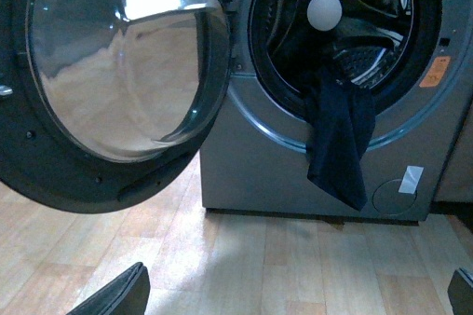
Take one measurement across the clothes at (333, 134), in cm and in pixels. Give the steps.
True span ≈ 13.8 cm
Opposite edges: (312, 132), (370, 140)
Span in the image = √((370 - 312)² + (140 - 132)²) = 59 px
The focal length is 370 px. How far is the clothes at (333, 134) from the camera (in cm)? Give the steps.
Depth = focal length × true span / span in the image = 370 × 13.8 / 59 = 86.5 cm
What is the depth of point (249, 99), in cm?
85.6
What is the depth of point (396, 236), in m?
1.020
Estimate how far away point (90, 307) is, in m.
0.080
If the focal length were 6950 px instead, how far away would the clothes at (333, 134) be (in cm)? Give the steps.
Depth = focal length × true span / span in the image = 6950 × 13.8 / 59 = 1625.6 cm
